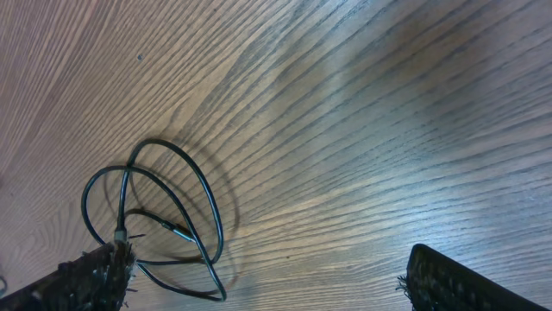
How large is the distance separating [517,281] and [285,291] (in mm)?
192

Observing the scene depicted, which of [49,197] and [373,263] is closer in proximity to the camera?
[373,263]

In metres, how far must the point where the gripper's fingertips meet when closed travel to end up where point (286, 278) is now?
0.204

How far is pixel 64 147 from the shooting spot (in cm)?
31.5

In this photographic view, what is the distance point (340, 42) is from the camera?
0.164 m

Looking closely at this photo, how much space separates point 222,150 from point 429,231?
0.551 feet

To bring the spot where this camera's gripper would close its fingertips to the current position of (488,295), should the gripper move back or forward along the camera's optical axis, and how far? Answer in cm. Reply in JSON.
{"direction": "back", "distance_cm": 3.2}

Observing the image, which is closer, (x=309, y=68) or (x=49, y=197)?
(x=309, y=68)

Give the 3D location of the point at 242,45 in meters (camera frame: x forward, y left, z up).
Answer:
(0.185, 0.020, 0.072)

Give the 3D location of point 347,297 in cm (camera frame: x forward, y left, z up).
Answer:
(25.9, -6.9, -13.3)

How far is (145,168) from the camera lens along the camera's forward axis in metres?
0.279

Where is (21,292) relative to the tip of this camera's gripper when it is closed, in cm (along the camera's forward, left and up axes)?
(-3.5, 5.4, 0.5)

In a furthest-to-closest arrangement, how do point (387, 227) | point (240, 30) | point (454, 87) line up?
1. point (387, 227)
2. point (240, 30)
3. point (454, 87)

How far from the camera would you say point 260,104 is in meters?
0.201

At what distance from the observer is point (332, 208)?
0.220 metres

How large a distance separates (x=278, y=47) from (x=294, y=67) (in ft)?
0.053

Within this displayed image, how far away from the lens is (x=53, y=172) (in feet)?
1.144

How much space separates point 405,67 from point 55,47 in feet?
0.946

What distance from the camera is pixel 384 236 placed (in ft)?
0.702

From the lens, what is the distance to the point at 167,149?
0.255 m

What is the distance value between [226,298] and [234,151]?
0.670 ft

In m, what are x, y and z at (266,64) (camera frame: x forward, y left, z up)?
(0.185, 0.004, 0.059)

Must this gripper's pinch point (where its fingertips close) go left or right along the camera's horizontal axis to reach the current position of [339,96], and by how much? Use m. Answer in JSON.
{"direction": "right", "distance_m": 0.042}

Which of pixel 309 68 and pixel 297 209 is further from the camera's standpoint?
pixel 297 209

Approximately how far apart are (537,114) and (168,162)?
0.873ft

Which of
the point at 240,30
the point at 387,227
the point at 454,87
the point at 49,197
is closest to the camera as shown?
the point at 454,87

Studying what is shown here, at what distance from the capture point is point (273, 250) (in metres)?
0.266
